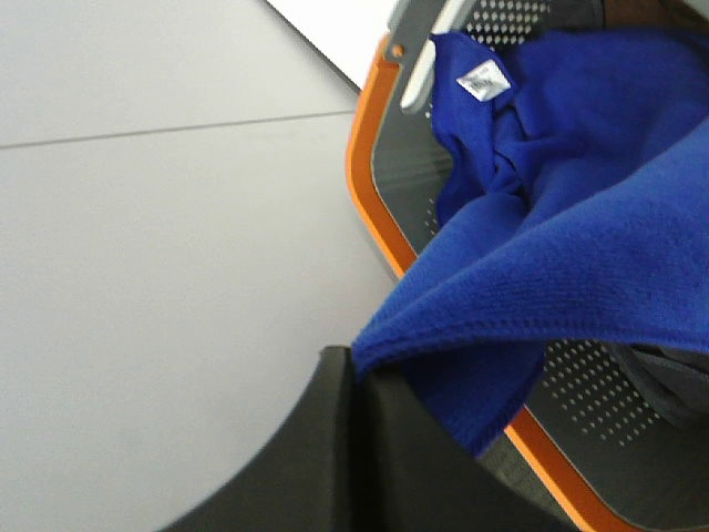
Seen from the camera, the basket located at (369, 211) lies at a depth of 50.5 cm.
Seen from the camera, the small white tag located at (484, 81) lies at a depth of 44.6 cm.
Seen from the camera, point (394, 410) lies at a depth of 8.9 cm.
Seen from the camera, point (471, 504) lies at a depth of 6.3 cm.
